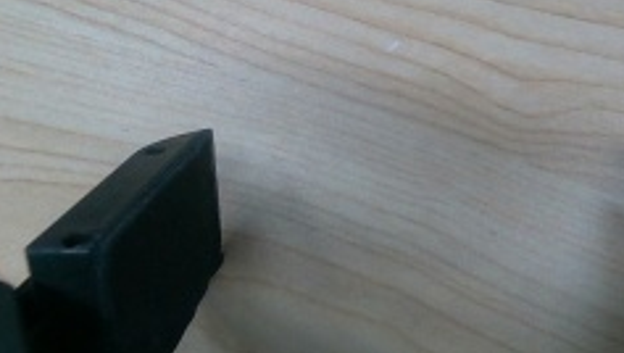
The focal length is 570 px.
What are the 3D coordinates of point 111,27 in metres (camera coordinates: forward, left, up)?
(0.131, 0.044, 0.033)

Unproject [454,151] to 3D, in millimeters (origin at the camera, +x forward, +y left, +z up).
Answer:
(109, -28, 5)

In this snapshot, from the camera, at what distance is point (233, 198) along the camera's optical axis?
11.0 centimetres

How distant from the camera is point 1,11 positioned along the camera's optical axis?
136mm

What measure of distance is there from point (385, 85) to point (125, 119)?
53 mm

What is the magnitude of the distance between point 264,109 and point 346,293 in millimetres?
41

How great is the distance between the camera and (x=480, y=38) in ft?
0.391

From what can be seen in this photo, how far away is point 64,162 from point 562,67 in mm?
102

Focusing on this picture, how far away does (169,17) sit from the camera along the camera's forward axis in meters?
0.130

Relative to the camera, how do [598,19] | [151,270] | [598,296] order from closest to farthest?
1. [151,270]
2. [598,296]
3. [598,19]

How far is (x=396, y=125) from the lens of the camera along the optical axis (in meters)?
0.113

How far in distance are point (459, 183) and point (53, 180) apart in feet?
0.254

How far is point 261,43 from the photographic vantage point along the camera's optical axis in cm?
12.4

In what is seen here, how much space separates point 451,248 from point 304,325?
0.094ft

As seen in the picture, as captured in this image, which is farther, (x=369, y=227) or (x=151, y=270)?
(x=369, y=227)

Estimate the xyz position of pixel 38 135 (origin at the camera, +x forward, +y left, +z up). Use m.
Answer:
(0.121, 0.054, 0.008)

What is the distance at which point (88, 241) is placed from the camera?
0.063 metres

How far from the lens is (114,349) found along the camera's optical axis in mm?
66

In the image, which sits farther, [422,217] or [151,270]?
[422,217]

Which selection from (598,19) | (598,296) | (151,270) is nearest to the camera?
(151,270)

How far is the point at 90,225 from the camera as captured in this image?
6.6 cm
